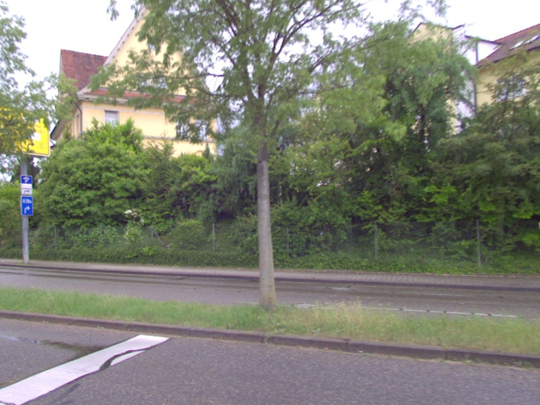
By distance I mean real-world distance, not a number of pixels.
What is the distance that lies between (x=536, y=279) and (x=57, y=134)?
1413 centimetres

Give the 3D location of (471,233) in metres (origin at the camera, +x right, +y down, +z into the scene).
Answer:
(6.50, 1.03, 16.71)

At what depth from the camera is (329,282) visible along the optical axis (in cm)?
1613

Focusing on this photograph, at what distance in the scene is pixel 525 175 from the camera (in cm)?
1455

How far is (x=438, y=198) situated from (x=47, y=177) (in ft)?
61.6

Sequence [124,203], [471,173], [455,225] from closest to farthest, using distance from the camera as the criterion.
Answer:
[471,173]
[455,225]
[124,203]

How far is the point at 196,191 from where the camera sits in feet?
69.5

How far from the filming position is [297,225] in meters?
17.2

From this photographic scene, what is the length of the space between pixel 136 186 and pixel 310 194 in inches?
363

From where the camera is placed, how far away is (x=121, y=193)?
2230 centimetres

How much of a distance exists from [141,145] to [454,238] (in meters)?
17.4

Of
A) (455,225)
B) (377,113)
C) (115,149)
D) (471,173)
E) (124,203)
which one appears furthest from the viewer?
(115,149)

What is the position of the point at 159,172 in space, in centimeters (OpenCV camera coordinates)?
(-507, -137, 2112)

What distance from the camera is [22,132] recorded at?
898 cm

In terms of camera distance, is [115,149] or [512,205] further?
[115,149]

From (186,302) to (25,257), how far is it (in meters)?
16.8

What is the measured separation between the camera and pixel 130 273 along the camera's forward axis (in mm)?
19227

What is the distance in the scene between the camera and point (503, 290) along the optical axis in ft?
47.2

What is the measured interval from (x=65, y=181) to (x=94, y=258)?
468 centimetres

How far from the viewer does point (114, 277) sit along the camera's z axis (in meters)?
17.8

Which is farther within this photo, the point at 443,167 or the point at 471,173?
the point at 443,167

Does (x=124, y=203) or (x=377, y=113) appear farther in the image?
(x=124, y=203)

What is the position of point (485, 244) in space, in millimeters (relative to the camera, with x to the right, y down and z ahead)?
(7133, 1404, 17268)
